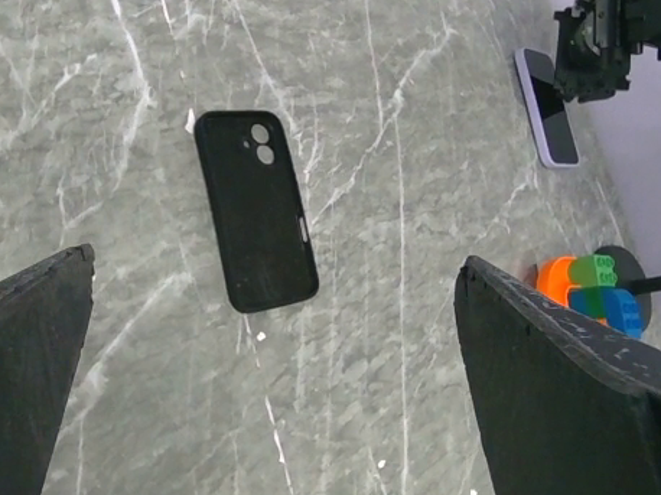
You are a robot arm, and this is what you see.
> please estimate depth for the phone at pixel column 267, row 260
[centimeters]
46.6
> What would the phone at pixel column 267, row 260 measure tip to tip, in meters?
0.153
